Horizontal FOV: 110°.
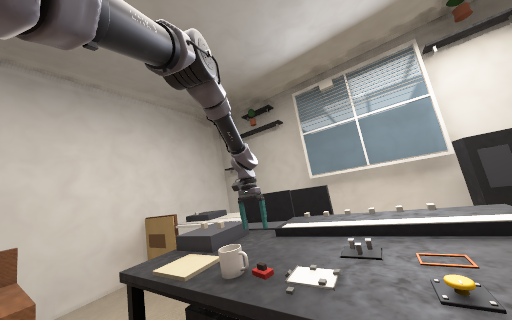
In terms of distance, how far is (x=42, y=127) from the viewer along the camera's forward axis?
2293 mm

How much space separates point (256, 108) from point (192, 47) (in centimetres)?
408.1

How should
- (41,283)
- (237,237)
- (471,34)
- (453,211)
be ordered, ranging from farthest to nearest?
(471,34), (41,283), (237,237), (453,211)

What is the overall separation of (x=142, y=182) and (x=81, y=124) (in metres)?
1.17

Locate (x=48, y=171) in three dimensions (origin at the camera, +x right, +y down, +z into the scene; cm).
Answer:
(-256.0, 14.2, 225.1)

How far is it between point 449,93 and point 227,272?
142.63 inches

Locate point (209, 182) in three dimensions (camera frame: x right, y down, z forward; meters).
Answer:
(-1.103, 0.534, 4.327)

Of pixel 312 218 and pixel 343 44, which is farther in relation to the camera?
pixel 343 44

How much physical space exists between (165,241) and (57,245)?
116.6cm

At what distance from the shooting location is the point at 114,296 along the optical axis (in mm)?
2344

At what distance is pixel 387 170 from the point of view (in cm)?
289.4

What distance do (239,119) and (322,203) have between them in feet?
10.51

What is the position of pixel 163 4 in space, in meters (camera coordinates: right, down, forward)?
(-0.929, -1.561, 1.832)

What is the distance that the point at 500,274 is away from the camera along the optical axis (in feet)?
1.45

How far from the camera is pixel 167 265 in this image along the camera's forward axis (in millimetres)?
869

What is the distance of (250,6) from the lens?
2.00 m

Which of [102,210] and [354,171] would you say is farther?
[354,171]

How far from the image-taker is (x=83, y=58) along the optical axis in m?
2.29

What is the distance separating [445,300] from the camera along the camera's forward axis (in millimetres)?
383

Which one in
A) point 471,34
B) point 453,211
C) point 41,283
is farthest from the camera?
point 471,34

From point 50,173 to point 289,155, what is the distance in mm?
3613

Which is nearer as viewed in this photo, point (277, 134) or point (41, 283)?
point (41, 283)

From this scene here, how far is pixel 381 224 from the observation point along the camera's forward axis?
815 millimetres
